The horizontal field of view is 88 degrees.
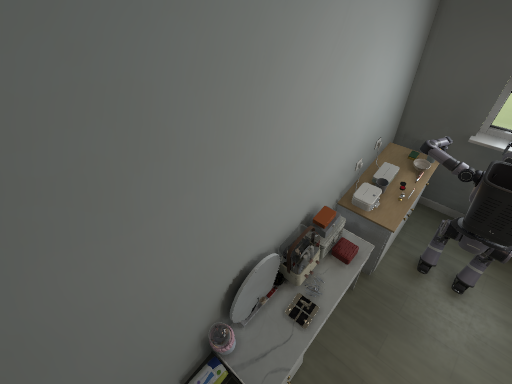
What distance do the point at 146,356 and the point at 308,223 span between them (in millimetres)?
1219

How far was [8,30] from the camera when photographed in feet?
1.320

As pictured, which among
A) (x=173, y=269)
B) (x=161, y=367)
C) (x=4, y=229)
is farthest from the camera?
(x=161, y=367)

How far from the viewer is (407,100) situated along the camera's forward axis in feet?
7.863

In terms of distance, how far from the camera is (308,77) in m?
1.060

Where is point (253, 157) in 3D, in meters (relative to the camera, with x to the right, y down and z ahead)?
(-0.010, -0.133, 1.022)

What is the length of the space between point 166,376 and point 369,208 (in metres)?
1.659

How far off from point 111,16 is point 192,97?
0.796ft

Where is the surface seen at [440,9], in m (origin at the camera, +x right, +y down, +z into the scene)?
(1.311, -1.297, 1.882)

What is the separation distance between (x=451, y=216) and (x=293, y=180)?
2341 millimetres

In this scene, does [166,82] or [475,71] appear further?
[475,71]

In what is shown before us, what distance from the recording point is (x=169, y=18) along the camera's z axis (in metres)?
0.568

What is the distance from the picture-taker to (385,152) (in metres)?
2.452

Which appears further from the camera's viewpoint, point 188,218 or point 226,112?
point 188,218

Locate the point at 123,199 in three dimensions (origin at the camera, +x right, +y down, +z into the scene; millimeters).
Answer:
(-340, 19, 679)

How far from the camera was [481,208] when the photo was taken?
1.550 m

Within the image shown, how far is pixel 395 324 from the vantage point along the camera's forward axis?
7.037ft

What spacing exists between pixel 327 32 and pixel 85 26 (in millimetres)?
862

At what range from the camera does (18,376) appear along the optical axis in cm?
67.9

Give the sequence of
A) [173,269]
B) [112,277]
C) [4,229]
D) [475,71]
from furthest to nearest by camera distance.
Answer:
[475,71] > [173,269] > [112,277] > [4,229]

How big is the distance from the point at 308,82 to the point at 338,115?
0.431m

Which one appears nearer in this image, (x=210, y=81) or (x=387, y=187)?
(x=210, y=81)

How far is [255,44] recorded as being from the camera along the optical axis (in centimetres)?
77.9
